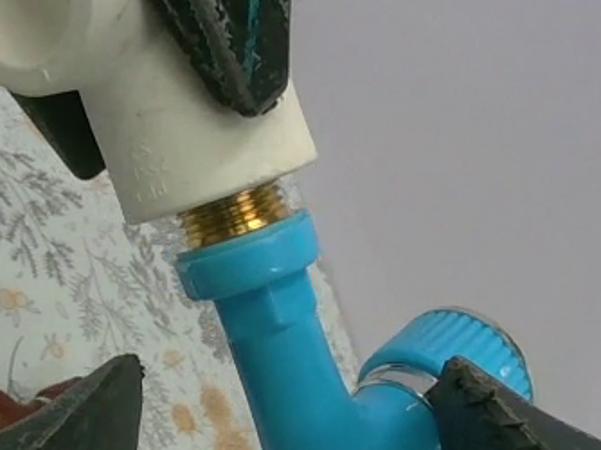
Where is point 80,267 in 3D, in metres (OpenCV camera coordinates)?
(-0.148, 0.029, 0.473)

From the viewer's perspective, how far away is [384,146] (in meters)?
0.76

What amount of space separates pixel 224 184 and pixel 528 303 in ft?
1.93

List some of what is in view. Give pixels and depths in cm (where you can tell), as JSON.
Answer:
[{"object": "red-brown faucet", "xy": [13, 396], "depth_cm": 38.2}, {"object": "brass thread", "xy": [240, 216]}, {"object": "white elbow", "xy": [119, 53], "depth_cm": 10.6}]

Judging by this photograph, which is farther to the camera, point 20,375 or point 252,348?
point 20,375

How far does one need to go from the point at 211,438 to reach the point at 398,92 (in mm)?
428

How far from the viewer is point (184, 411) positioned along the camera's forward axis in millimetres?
486

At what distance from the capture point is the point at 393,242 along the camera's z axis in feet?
2.42

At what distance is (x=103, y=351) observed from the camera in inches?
17.79

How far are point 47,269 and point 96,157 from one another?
13.17 inches

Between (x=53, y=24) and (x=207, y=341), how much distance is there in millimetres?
456

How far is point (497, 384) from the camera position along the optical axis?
124 millimetres

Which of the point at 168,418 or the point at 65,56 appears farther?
the point at 168,418

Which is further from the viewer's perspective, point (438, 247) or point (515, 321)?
point (438, 247)

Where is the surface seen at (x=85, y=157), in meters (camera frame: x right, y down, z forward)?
(-0.042, -0.013, 0.138)

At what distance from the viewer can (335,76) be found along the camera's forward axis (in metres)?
0.81

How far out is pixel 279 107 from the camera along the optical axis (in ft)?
0.40

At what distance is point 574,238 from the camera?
0.64 m
